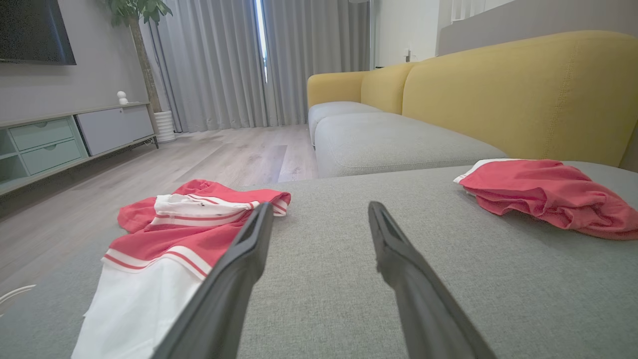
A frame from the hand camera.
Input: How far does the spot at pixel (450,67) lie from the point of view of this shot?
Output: 111.7 cm
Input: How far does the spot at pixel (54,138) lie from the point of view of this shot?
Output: 152.9 cm
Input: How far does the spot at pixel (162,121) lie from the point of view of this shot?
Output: 284.7 cm
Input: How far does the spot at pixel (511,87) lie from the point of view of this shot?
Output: 76.5 cm
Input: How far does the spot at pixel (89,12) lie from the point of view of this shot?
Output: 220.5 cm
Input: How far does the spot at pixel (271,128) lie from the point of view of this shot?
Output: 352.8 cm
